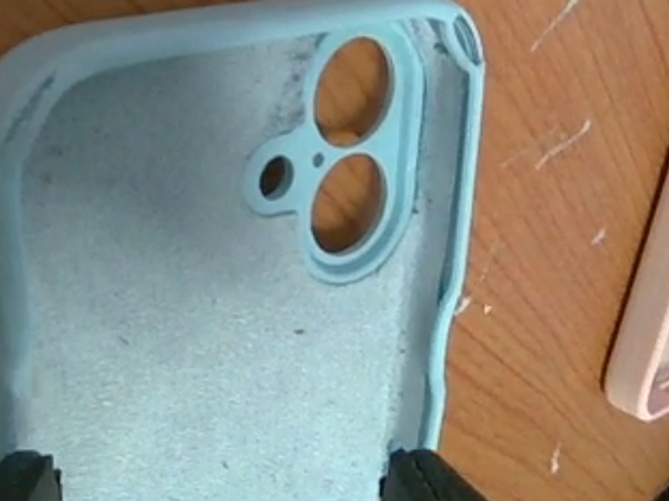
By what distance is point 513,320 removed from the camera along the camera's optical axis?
195 millimetres

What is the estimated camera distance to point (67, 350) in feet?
0.340

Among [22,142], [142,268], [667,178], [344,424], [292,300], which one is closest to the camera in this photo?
[22,142]

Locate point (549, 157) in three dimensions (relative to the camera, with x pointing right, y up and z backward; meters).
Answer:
(0.044, 0.020, -0.181)

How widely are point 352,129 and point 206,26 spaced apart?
4.0 cm

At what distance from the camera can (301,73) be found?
0.371 feet

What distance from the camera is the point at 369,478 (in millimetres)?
164

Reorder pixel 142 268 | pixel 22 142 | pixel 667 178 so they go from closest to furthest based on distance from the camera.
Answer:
pixel 22 142 < pixel 142 268 < pixel 667 178

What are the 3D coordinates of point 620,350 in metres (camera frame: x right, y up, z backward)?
(0.075, -0.026, -0.240)

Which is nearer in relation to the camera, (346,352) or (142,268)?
(142,268)

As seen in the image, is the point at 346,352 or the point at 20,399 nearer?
the point at 20,399

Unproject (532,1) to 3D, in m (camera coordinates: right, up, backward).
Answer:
(0.035, 0.045, -0.155)

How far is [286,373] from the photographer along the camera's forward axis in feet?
0.444

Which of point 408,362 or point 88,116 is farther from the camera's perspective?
point 408,362

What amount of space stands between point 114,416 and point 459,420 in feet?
0.329

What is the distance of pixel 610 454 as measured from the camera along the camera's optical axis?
0.277 meters

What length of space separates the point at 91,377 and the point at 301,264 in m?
0.037

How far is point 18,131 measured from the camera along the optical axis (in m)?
0.083

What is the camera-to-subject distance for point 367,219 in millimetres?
141

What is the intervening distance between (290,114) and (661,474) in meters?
0.263

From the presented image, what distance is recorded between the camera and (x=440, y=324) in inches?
6.10

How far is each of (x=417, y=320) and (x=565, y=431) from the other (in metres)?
0.107

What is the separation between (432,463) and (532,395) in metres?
0.134
